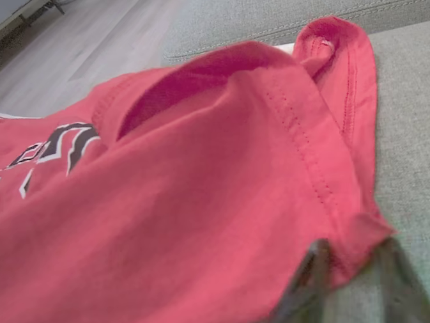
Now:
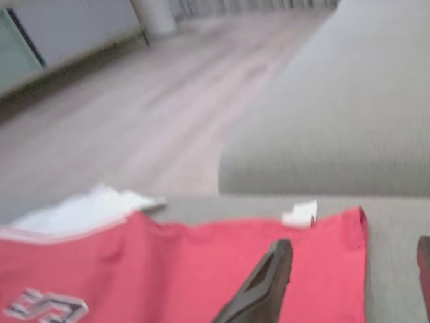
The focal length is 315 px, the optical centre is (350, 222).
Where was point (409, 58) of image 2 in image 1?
out of view
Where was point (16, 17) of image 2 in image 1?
out of view
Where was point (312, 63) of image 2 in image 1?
out of view
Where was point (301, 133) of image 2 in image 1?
[249, 2]
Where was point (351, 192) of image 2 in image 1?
hidden
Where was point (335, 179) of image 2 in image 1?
hidden
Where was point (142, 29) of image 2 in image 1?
out of view
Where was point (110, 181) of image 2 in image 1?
hidden
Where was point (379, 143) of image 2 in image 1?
out of view
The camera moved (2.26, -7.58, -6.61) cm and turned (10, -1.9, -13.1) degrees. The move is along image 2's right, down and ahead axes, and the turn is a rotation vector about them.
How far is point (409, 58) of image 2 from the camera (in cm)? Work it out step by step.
Match in image 1: out of view, so can't triangulate
Depth ≈ 63.2 cm
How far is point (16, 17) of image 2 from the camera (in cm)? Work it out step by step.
Match in image 1: out of view, so can't triangulate
Depth ≈ 153.6 cm
